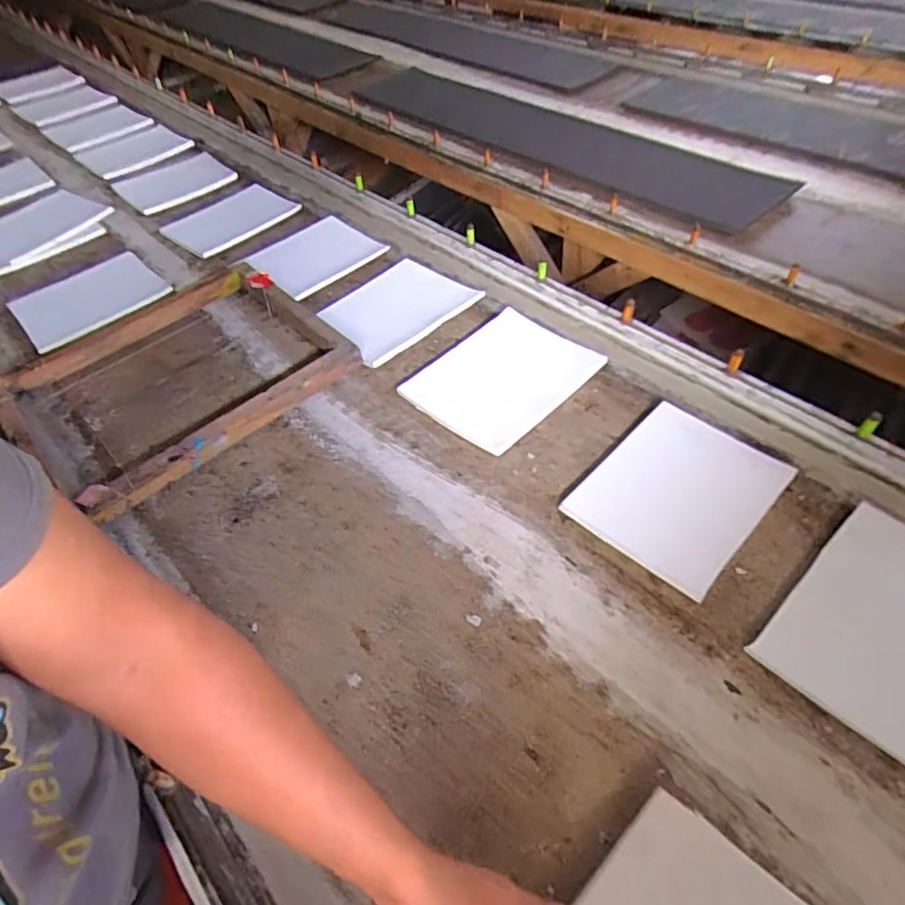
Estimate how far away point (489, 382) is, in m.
0.928
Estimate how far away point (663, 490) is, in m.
0.757
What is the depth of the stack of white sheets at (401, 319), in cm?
107.6
